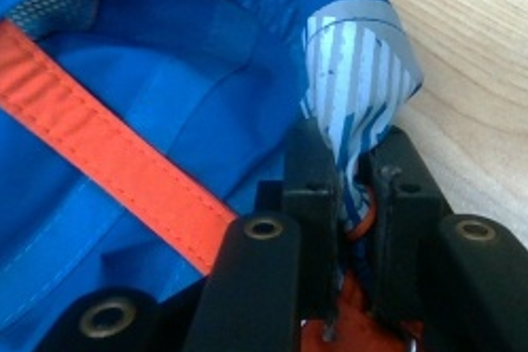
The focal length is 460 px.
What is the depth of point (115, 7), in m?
0.111
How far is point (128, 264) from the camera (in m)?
0.091
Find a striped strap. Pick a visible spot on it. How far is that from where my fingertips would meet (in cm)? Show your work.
Where the fingertips would meet: at (332, 164), depth ≈ 11.2 cm
Striped strap: at (357, 90), depth ≈ 9.1 cm
Forward = object depth − fingertip depth = 9.1 − 11.2 = -2.1 cm
Right of the fingertips ≈ 0.3 cm
Down from the fingertips ≈ -1.6 cm
Total distance = √(forward² + right² + down²) = √((-2.1)² + 0.3² + (-1.6)²) = 2.7 cm
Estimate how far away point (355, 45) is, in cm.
9.1
